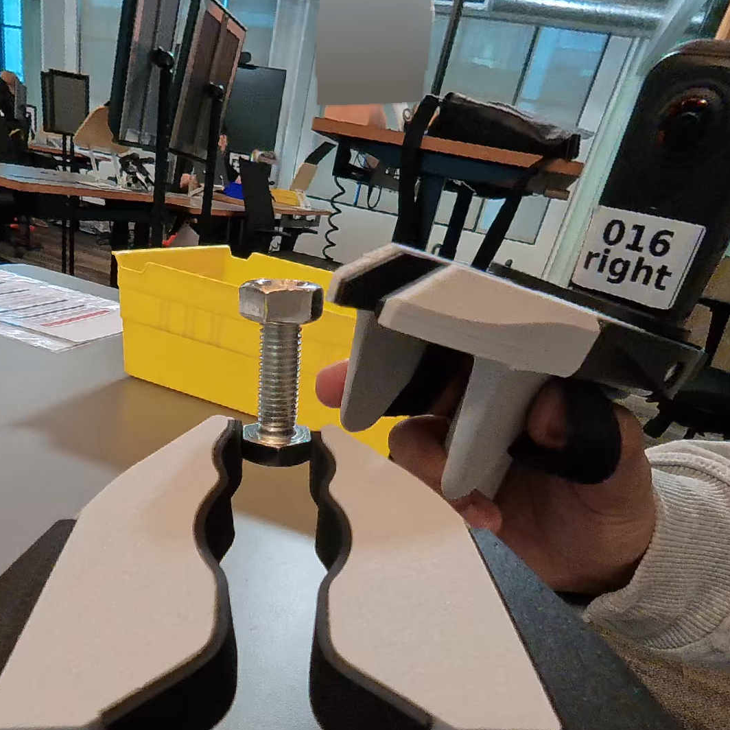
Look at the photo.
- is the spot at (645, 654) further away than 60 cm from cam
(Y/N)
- Y.
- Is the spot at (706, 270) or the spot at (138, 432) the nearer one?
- The spot at (706, 270).
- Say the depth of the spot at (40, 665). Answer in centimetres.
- 5.9 cm.
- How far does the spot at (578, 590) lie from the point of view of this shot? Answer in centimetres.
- 24.1 cm.
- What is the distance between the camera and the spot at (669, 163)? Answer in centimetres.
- 22.3 cm.
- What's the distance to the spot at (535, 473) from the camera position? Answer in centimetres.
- 21.7 cm.
